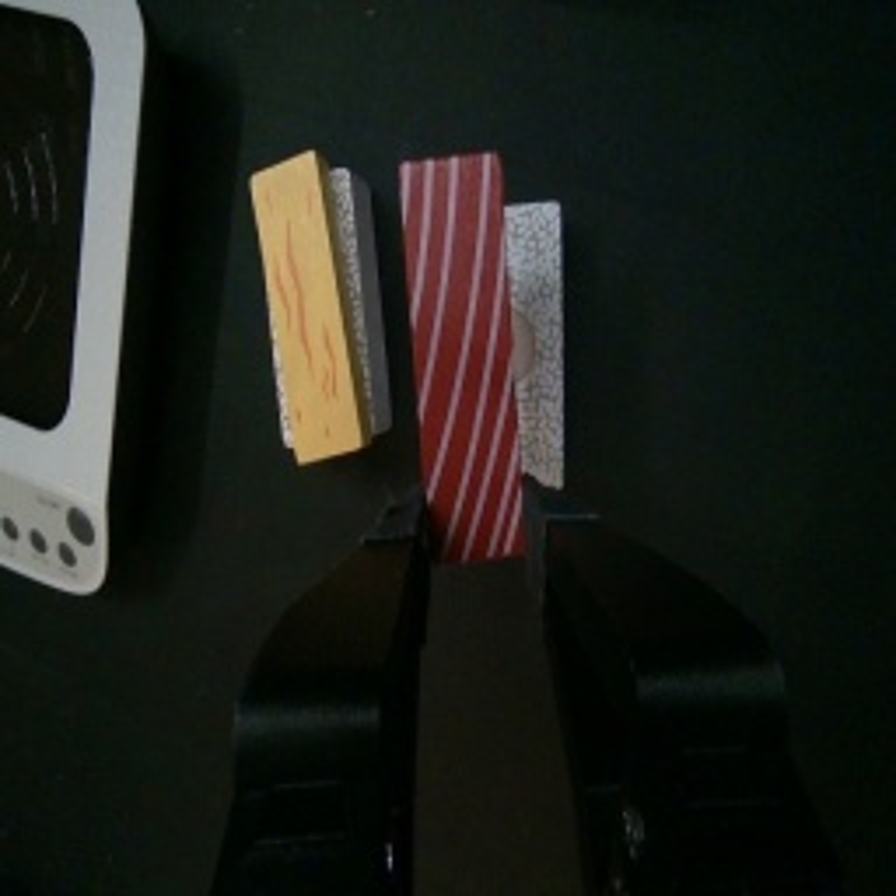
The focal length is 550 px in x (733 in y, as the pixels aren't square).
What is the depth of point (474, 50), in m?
0.192
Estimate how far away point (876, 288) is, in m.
0.166
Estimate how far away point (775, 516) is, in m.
0.179
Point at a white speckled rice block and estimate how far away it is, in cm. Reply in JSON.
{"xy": [533, 337], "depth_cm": 17.7}
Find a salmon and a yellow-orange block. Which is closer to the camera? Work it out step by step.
Salmon: at (460, 246), depth ≈ 12.9 cm
Yellow-orange block: at (309, 302), depth ≈ 18.4 cm
Depths: 12.9 < 18.4
Closer: salmon
